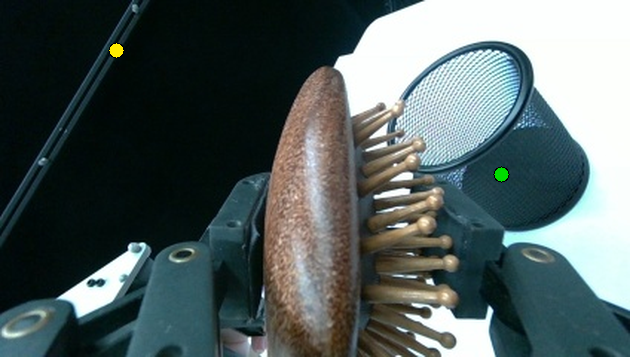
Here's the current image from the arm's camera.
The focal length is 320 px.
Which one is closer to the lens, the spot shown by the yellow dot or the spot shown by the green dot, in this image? The spot shown by the green dot.
